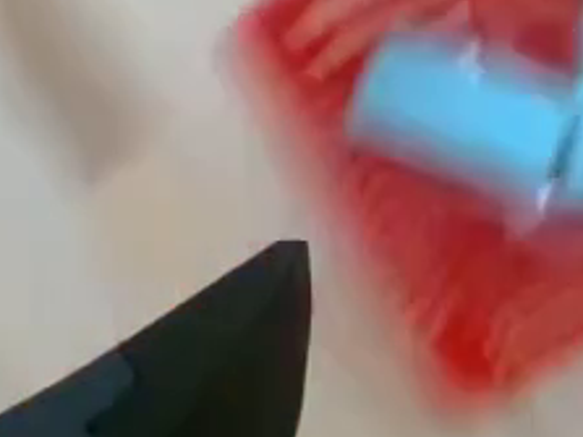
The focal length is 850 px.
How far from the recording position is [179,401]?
0.068 metres

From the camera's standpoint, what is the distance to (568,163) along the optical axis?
0.231 metres

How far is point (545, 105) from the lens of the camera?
23.2 centimetres

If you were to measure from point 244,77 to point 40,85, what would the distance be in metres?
0.066

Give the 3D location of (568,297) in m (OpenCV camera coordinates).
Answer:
(0.071, 0.020, 0.210)

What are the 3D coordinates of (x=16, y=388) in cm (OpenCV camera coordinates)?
(-8.1, 5.1, 27.7)

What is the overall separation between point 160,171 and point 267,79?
0.075 metres

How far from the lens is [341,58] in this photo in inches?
9.26

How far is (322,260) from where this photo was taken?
261mm

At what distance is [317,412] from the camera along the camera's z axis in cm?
25.9

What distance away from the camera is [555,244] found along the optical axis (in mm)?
241

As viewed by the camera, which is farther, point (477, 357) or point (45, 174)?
point (45, 174)

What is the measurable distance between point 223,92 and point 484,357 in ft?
0.394

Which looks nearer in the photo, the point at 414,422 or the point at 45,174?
the point at 414,422

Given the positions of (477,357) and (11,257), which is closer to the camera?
(477,357)

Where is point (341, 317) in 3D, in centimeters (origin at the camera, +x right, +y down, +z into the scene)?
(1.6, 3.0, 25.9)

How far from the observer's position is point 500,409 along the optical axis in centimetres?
24.9

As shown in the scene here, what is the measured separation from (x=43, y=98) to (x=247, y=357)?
0.217m

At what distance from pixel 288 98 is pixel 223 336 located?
0.137m

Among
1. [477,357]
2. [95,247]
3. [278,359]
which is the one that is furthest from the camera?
[95,247]

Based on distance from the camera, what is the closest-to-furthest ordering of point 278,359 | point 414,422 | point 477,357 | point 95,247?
1. point 278,359
2. point 477,357
3. point 414,422
4. point 95,247

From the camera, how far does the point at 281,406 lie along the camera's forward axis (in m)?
0.094

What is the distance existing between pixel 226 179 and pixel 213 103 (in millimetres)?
24
